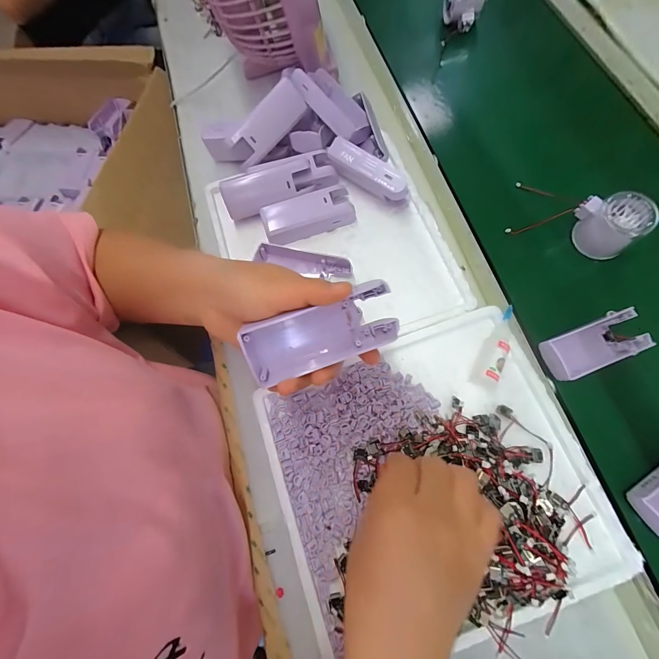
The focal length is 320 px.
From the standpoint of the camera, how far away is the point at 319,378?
225 mm

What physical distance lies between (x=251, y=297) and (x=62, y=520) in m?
0.163

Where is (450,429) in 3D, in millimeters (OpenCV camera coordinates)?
(113, 94, 300)

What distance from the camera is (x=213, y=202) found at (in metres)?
0.420

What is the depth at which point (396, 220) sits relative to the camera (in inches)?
15.54

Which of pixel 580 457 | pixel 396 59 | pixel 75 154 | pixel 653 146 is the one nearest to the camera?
pixel 580 457

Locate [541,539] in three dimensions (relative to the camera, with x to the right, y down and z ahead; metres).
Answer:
(0.155, 0.154, 0.235)

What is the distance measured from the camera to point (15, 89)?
604 mm

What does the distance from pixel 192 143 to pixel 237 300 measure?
383 millimetres

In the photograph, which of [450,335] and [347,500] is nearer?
[347,500]

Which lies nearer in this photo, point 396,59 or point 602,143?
point 602,143

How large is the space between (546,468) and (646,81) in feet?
1.914

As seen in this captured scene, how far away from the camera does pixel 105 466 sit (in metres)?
0.197

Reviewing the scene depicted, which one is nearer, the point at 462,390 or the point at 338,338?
the point at 338,338

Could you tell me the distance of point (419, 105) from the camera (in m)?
1.254

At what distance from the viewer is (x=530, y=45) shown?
2.518 feet

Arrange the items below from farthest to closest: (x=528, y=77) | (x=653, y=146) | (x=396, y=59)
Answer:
(x=396, y=59), (x=528, y=77), (x=653, y=146)

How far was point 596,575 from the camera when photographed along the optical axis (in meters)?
0.265

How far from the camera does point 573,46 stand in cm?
70.5

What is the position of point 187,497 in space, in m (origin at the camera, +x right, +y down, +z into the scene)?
(-0.101, 0.119, 0.227)

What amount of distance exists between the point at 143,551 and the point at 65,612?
0.039m

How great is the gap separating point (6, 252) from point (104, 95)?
62.0cm

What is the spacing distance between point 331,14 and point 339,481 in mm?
745
